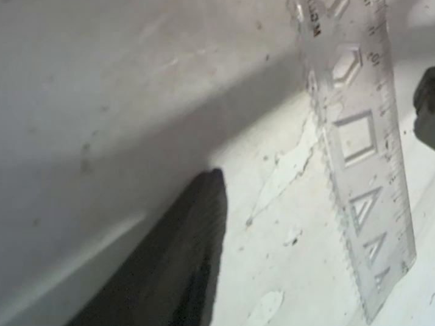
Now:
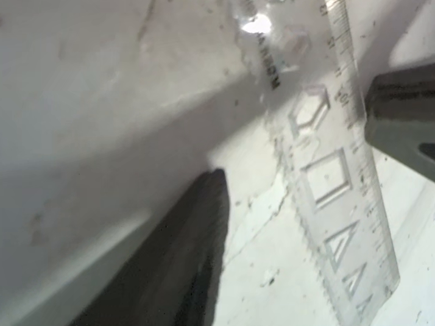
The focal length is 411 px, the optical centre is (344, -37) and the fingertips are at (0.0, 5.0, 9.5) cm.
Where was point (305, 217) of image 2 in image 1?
[334, 171]
